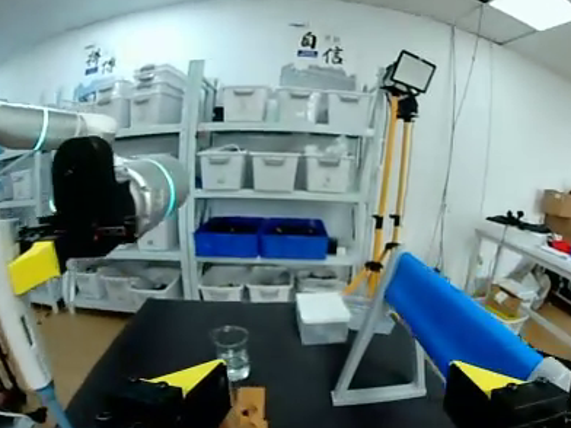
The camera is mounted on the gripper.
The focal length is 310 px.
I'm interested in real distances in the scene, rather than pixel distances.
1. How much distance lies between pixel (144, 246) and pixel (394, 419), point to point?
About 199.2cm.
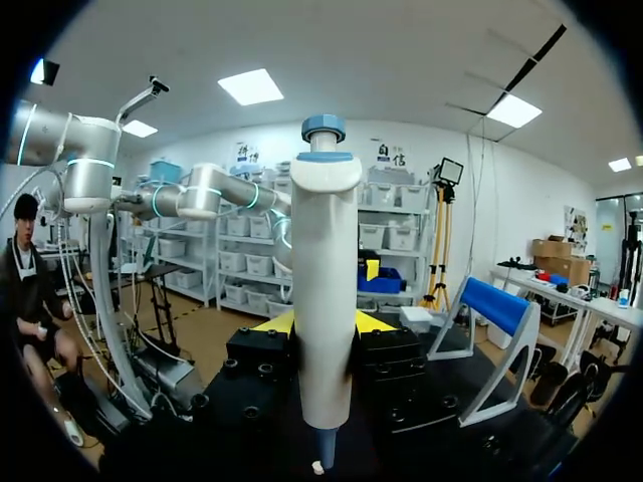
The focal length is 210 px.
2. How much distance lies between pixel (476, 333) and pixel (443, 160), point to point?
About 204.2cm.
